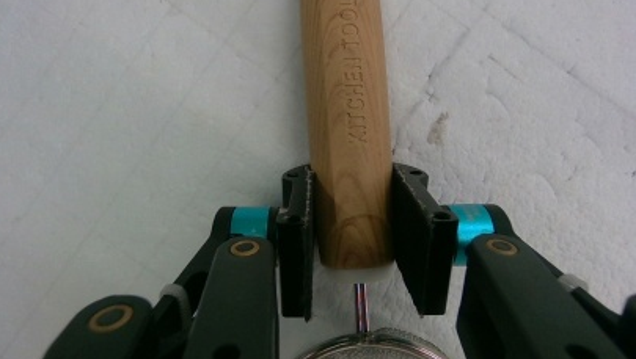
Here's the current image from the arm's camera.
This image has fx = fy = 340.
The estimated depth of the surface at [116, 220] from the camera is 11 centimetres.
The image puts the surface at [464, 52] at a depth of 11 centimetres.
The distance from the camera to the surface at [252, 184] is 11 centimetres.
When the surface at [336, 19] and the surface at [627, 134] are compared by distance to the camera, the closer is the surface at [336, 19].
